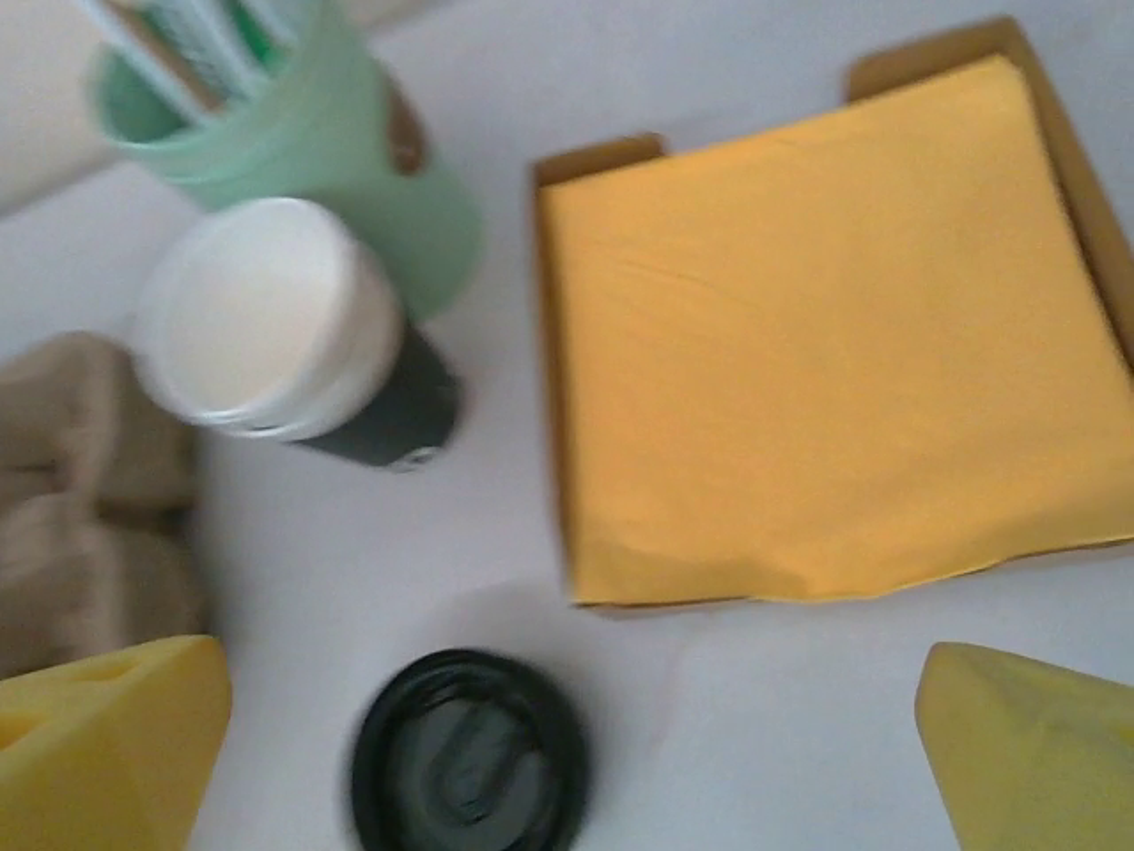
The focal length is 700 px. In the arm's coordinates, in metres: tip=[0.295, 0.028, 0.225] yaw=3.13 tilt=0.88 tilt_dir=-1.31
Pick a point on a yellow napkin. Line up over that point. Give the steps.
Yellow napkin: pixel (847, 382)
Going straight down, the gripper lands at: (727, 687)
Error right in the image: about 0.057 m
Error up in the image: about 0.108 m
Image right, in the arm's axes = (cos(yaw), sin(yaw)) = (cos(3.13), sin(3.13)) = (-1.000, 0.012)
Image up, in the arm's axes = (-sin(yaw), cos(yaw)) = (-0.012, -1.000)
Move = error right * image right + error up * image up = 0.057 * (-1.000, 0.012) + 0.108 * (-0.012, -1.000) = (-0.058, -0.107) m
Goal = tip + move = (0.295, 0.028) + (-0.058, -0.107) = (0.237, -0.079) m
Distance to move = sqrt((-0.058)^2 + (-0.107)^2) = 0.122 m
Lined up already (within 0.02 m)? 0.122 >= 0.02, so no
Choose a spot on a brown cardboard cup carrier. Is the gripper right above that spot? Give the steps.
Brown cardboard cup carrier: pixel (96, 461)
Going straight down, the gripper lands at: (727, 687)
Error right in the image: about -0.272 m
Error up in the image: about 0.095 m
Image right, in the arm's axes = (cos(yaw), sin(yaw)) = (cos(3.13), sin(3.13)) = (-1.000, 0.012)
Image up, in the arm's axes = (-sin(yaw), cos(yaw)) = (-0.012, -1.000)
Move = error right * image right + error up * image up = -0.272 * (-1.000, 0.012) + 0.095 * (-0.012, -1.000) = (0.271, -0.098) m
Goal = tip + move = (0.295, 0.028) + (0.271, -0.098) = (0.566, -0.070) m
Distance to move = sqrt(0.271^2 + (-0.098)^2) = 0.288 m
Lined up (within 0.02 m)? 0.288 >= 0.02, so no
